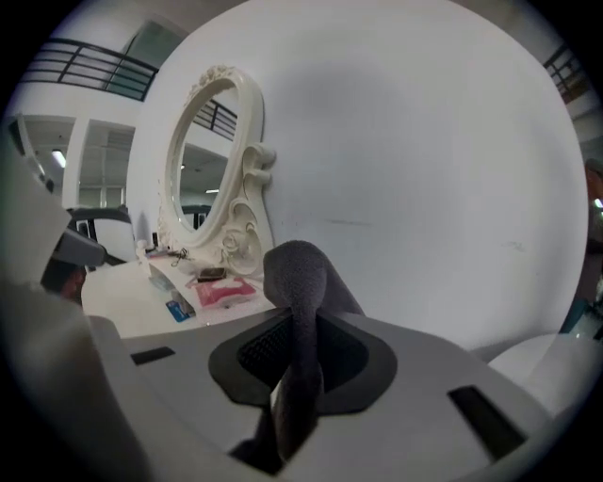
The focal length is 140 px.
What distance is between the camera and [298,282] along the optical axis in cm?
10.1

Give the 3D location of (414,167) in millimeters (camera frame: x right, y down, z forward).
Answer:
(201, -135, 205)

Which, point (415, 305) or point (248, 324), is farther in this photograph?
point (415, 305)

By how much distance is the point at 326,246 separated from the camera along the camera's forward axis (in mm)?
291

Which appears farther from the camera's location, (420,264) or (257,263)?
(257,263)

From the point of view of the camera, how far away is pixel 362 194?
24.9 centimetres

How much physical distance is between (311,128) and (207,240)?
0.39 meters

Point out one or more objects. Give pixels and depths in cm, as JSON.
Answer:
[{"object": "cloth", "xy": [298, 282], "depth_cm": 10.1}]

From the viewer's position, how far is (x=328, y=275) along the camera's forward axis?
10.8cm

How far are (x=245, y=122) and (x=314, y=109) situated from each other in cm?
16.1

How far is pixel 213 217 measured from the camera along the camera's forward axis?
1.092 ft

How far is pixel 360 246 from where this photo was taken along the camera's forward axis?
265 millimetres

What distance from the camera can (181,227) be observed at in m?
0.43

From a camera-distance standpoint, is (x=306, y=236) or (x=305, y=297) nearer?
(x=305, y=297)

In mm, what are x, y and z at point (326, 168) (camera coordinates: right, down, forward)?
(44, -144, 262)

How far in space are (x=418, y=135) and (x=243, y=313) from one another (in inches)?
18.11

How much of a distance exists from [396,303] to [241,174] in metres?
0.44

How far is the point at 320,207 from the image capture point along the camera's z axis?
28.4cm
